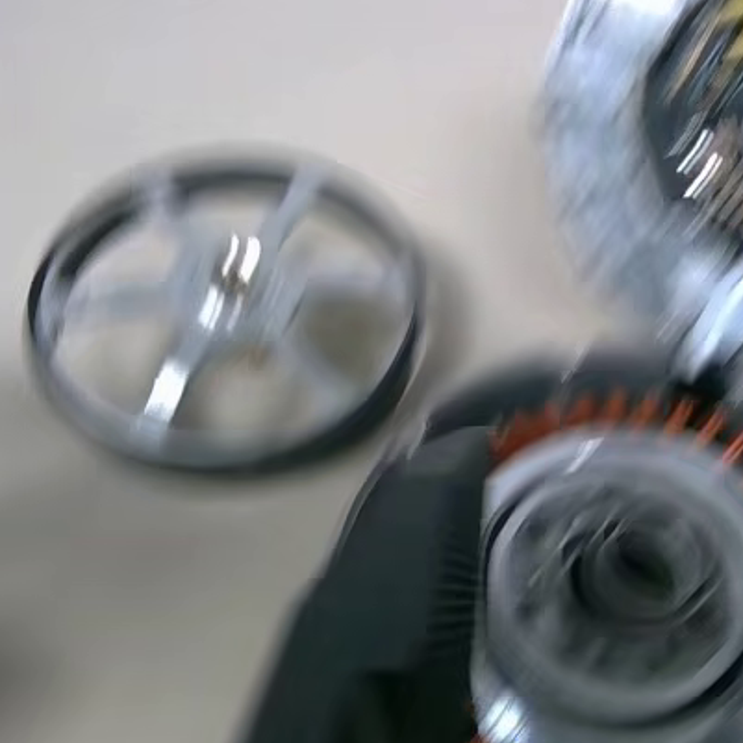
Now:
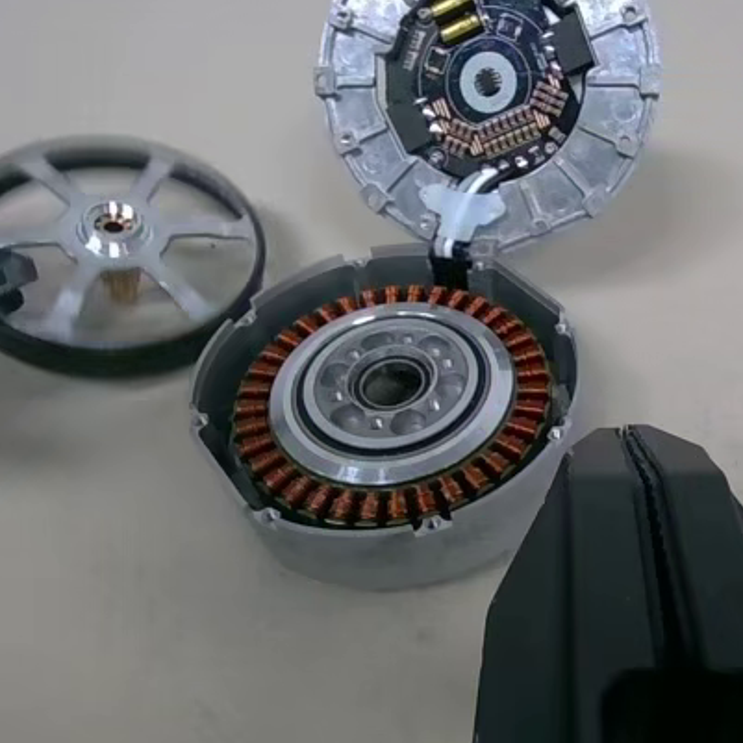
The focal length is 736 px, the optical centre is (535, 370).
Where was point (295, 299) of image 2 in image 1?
[477, 410]
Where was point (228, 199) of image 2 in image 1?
[386, 227]
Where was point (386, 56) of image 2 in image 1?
[649, 62]
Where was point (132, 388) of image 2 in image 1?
[242, 495]
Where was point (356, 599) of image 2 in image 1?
out of view
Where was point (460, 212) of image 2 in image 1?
[734, 304]
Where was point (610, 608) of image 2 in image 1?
on the gripper
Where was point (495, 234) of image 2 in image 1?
out of view
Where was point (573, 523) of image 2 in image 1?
on the gripper
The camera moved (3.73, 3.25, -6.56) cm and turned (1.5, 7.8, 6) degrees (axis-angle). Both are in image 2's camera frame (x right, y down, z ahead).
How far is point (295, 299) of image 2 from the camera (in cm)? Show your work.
In image 1: (477, 410)
Lens distortion: small
Without the rotation = (477, 410) rotated by (-1.5, -7.8, -6) degrees = (380, 442)
Disparity in y = 442 - 299 = 143 px
Pixels from centre = 442 - 370 = 72 px
Depth = (focal length * move down - pixels from centre * move ahead) / disparity = (736 * 3.25 - 72 * (-6.56)) / 143 = (2392 - (-472.32)) / 143 = 2864.32 / 143 = 20.0 cm
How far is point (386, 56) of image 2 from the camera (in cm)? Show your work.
In image 1: (649, 62)
Lens distortion: small
Without the rotation = (649, 62) rotated by (-1.5, -7.8, -6) degrees = (516, 82)
Disparity in x = 516 - 386 = 130 px
Pixels from centre = 516 - 535 = -19 px
Depth = (focal length * move right - pixels from centre * move ahead) / disparity = (736 * 3.73 - (-19) * (-6.56)) / 130 = (2745.28 - 124.64) / 130 = 2620.64 / 130 = 20.2 cm
